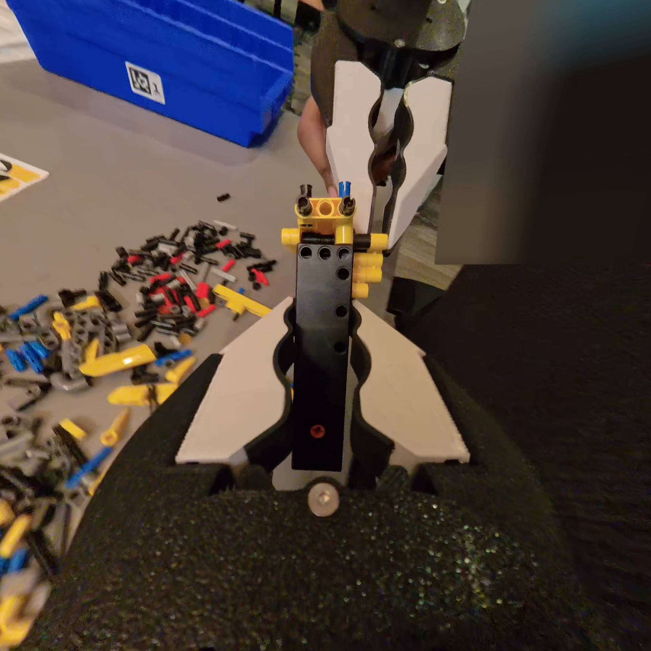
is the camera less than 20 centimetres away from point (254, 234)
No

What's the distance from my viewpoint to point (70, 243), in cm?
22.9 centimetres

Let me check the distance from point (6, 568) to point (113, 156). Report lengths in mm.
356 millimetres

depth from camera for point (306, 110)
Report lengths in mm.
173 millimetres

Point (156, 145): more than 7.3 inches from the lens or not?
Yes

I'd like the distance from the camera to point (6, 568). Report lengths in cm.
12.6 centimetres

